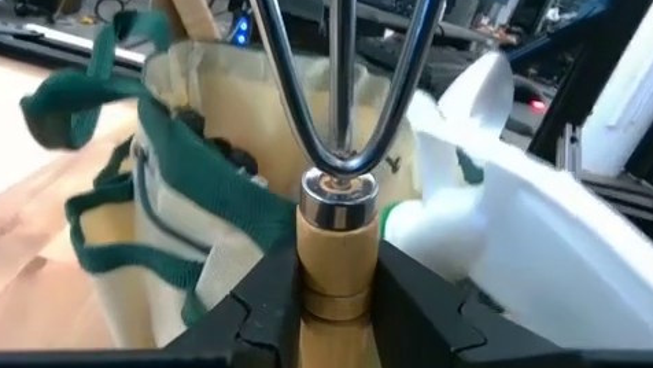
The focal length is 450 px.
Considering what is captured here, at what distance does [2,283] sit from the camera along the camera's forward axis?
229 millimetres

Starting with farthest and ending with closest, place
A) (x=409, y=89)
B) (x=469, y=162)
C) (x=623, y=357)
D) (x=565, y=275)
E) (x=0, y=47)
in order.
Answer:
(x=0, y=47) > (x=469, y=162) > (x=565, y=275) > (x=409, y=89) > (x=623, y=357)

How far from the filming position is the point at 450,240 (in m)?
0.12

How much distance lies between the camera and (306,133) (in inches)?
3.32

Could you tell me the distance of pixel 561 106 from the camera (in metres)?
0.55

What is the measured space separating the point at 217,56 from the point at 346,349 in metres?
0.19

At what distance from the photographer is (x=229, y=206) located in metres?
0.12

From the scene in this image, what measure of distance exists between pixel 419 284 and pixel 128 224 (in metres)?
0.12

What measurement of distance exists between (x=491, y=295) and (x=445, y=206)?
0.086 feet

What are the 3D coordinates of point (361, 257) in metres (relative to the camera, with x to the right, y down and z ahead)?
(0.007, 0.015, 0.092)

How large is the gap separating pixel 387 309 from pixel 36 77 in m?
0.55

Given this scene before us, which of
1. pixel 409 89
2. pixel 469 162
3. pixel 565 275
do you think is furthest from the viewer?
pixel 469 162

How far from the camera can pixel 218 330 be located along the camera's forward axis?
0.206 feet

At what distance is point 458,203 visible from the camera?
0.13 meters

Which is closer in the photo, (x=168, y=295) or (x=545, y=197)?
(x=545, y=197)

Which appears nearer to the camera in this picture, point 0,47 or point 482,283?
point 482,283

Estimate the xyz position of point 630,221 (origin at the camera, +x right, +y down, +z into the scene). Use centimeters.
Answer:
(39.6, 4.9, 60.7)

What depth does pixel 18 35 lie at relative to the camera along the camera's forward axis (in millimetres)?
547

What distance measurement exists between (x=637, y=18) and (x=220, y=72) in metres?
0.49

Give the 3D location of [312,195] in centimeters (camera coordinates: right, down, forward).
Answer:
(-0.3, 0.2, 8.8)

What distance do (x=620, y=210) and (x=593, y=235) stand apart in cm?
59.7

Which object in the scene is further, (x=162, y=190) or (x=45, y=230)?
(x=45, y=230)

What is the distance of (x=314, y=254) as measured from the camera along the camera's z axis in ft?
0.30
